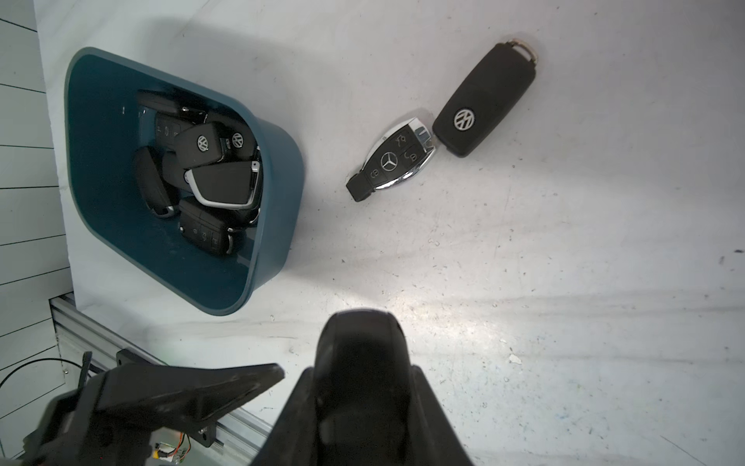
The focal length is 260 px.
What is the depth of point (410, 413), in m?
0.077
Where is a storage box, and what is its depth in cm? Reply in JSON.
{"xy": [278, 209], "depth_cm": 20.0}
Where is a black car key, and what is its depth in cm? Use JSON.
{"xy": [388, 162], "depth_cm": 19.7}
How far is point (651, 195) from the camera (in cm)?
15.6
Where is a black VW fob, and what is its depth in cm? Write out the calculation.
Pixel: (484, 108)
Endpoints: (465, 78), (507, 113)
Size in the image = sqrt((507 - 465)**2 + (113 - 78)**2) = 55 px
Actual size ~ 3.4 cm
Distance from the camera = focal length * actual size / size in the image = 260 * 3.4 / 55 = 16.1 cm
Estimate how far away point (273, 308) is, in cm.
28.3
